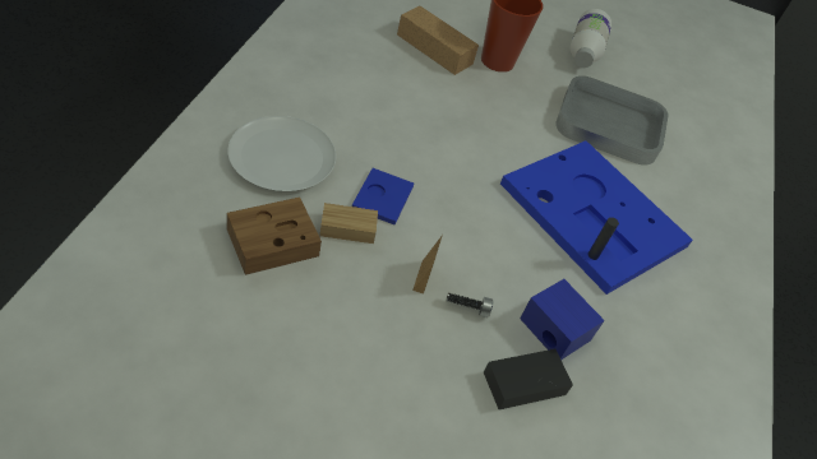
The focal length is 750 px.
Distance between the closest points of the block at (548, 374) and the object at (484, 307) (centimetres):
6.2 cm
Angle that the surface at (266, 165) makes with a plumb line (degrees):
90°
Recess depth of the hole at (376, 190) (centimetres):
0.4 cm
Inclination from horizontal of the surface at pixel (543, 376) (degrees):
0°
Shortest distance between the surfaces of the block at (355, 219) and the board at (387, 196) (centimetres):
0.6 cm
